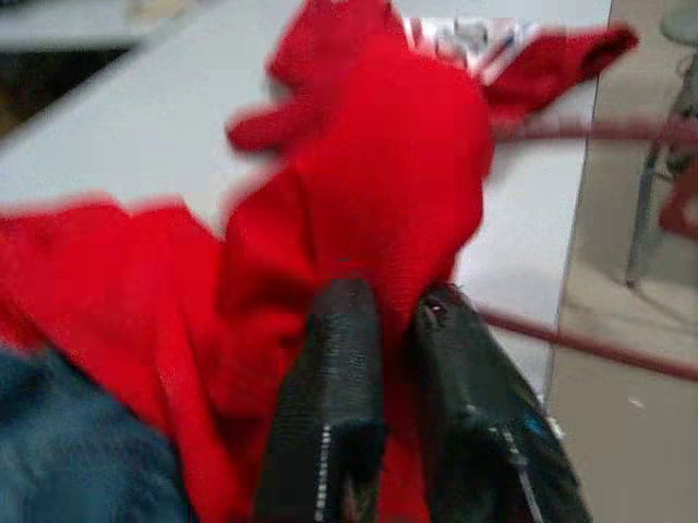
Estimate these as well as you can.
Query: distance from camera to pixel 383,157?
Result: ~0.103 m
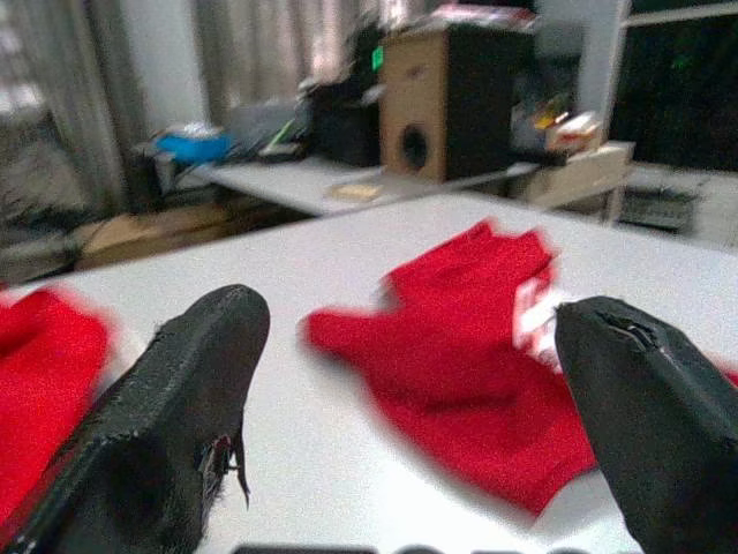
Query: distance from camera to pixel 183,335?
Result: ~0.075 m
